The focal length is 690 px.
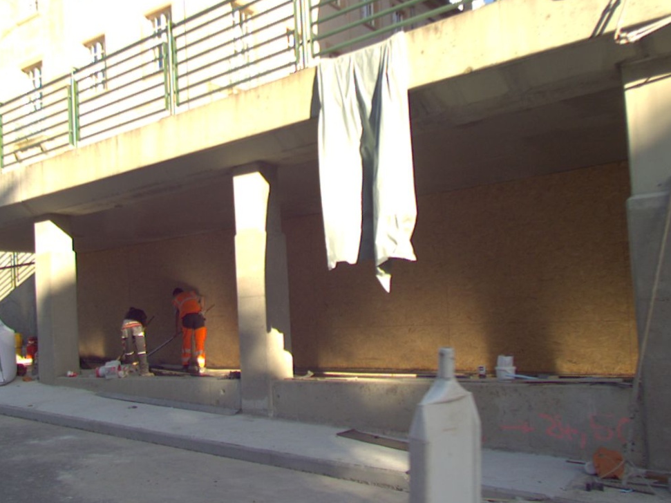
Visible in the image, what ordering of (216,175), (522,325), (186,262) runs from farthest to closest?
1. (186,262)
2. (522,325)
3. (216,175)

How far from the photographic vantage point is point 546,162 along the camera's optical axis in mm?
9408

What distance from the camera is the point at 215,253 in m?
13.5

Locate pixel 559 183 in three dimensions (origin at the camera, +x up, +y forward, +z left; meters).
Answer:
(0.90, 9.99, -3.05)

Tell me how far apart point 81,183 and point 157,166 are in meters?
1.48

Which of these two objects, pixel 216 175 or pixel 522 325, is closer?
pixel 216 175

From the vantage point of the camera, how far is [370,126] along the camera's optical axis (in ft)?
21.2

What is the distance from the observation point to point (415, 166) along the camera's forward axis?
6.13m

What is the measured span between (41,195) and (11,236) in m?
3.45

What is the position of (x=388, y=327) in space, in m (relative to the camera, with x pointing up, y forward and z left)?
(-1.21, 11.35, -0.83)

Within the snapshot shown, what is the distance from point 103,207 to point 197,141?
2.56 m

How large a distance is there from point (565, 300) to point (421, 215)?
449cm

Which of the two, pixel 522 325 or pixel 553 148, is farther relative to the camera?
pixel 522 325

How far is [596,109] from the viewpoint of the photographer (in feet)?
23.7

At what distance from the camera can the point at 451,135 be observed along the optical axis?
25.4ft

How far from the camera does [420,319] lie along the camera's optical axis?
36.1 feet

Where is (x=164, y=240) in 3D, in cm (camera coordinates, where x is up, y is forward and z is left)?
(23, 1386, 350)

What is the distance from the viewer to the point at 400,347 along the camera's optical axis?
36.7ft

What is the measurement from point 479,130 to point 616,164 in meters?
2.80

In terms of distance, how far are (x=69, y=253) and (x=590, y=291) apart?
7.48m

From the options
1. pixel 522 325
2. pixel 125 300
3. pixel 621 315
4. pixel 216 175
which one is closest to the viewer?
pixel 216 175

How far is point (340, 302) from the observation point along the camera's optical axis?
11.9 m

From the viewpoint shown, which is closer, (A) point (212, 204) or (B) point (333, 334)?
(A) point (212, 204)
